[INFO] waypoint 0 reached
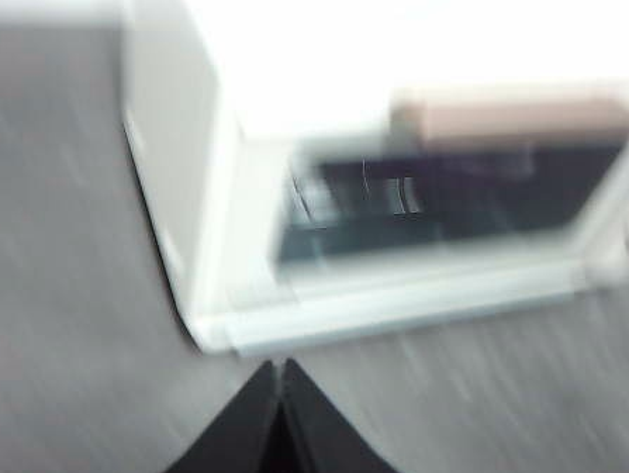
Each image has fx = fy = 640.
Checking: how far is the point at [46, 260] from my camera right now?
44.1 centimeters.

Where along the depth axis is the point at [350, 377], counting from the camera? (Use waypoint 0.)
42.2 centimeters.

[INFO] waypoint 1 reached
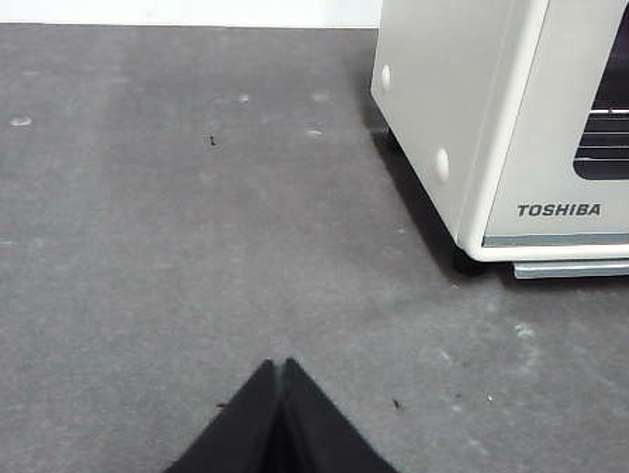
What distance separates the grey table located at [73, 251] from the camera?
34.0 centimeters.

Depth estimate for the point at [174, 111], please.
50.0 centimeters.

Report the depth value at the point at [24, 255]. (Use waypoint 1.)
33.5 centimeters.

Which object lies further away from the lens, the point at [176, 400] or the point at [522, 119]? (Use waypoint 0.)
The point at [176, 400].

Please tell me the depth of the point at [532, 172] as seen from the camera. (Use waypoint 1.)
29.3 centimeters.

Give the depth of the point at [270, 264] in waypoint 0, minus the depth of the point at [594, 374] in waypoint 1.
4.6 centimeters.

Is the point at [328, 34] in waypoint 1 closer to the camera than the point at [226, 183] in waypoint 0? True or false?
False.

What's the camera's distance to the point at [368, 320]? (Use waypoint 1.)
31.5 centimeters.

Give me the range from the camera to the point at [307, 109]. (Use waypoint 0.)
28.1 centimeters.

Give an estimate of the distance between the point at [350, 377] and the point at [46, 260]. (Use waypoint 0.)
22.5 centimeters.

